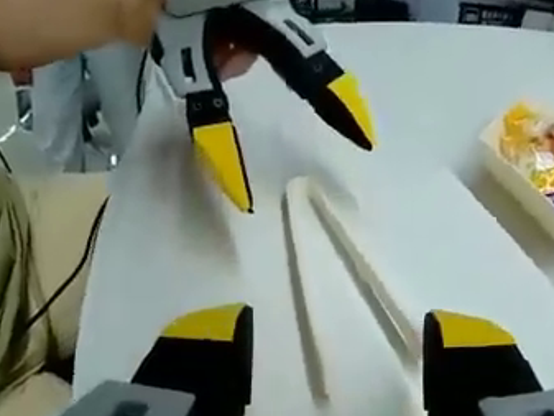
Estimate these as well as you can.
Query: Estimate the true distance between the surface at [291, 130] and the surface at [517, 380]. (Unit: m)
Result: 0.27
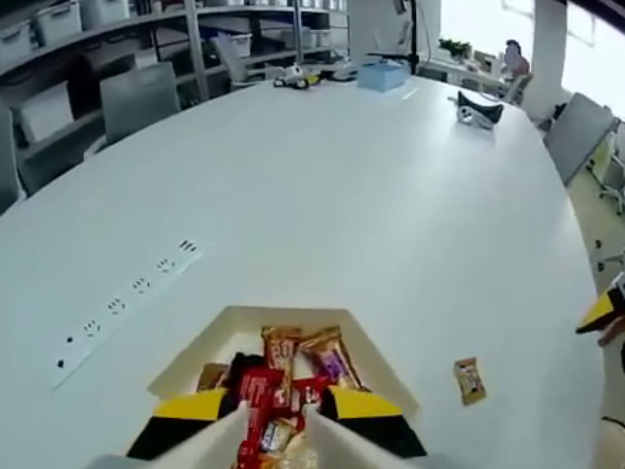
Query: Estimate the true distance between the surface at [433, 250] and the surface at [75, 293]. (Unit: m)
Result: 0.48
